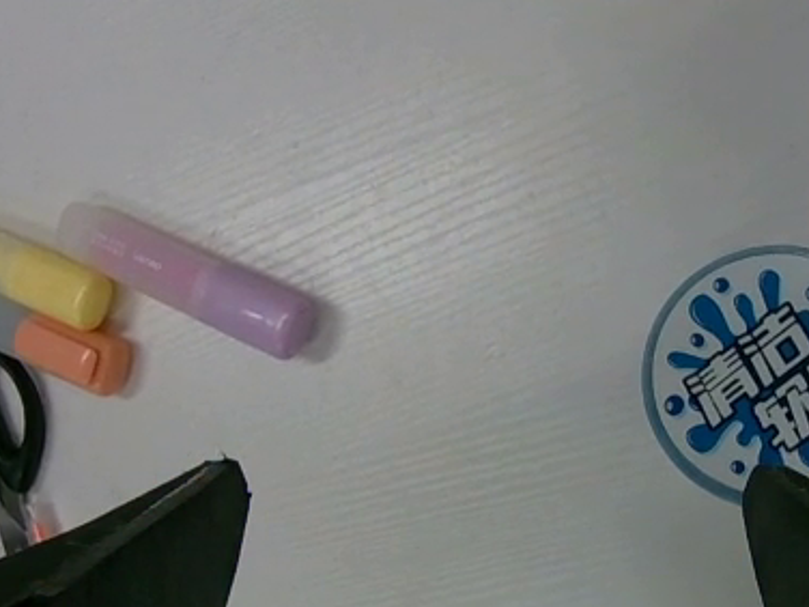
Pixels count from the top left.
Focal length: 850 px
**If sunlight bounced off a mirror at the pink highlighter @ (270, 315) and landed on the orange highlighter @ (93, 362), which way in the frame would the reflected light travel, left or right?
[a] left
[b] right**
a

**In a copy of this image mirrored left-to-right, is the yellow highlighter @ (11, 265) to the left or right of the blue printed lid?
[a] right
[b] left**
a

**If the frame stays fixed, which way must the picture move to put the orange highlighter @ (93, 362) in the centre, right or left?
[a] right
[b] left**
a

**The arm sets a ruler down so it separates the yellow highlighter @ (11, 265) from the blue printed lid. Which side of the ruler is the yellow highlighter @ (11, 265) on in the image, left or right?
[a] left
[b] right**
a

